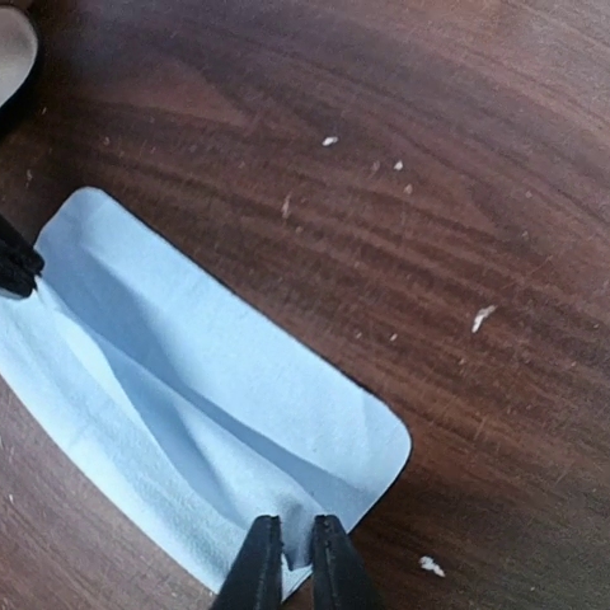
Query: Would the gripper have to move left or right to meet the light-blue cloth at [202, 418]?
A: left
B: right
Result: A
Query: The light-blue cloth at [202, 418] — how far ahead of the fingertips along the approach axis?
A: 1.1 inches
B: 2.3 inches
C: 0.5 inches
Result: A
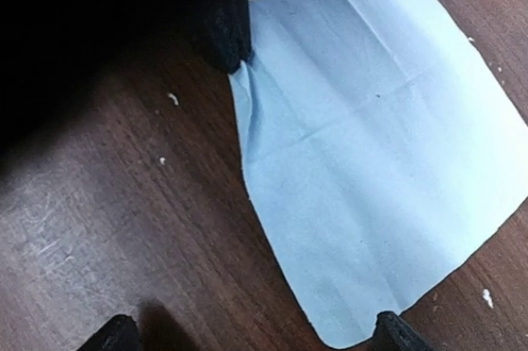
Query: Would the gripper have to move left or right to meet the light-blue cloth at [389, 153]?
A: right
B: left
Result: A
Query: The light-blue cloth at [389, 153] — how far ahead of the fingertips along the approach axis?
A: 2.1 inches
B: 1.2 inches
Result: A
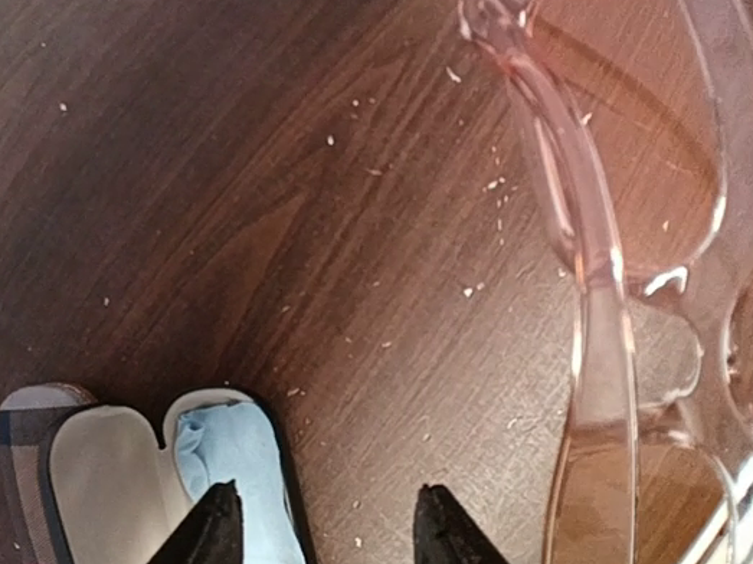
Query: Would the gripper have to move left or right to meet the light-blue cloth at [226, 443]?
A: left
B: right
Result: A
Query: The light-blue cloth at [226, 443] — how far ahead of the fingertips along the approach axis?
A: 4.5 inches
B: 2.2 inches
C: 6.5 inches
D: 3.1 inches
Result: D
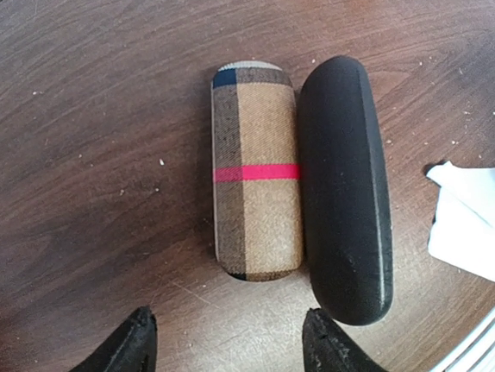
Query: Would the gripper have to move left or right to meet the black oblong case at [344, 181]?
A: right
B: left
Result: A
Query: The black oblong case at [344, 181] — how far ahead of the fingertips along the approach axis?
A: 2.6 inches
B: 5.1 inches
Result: A
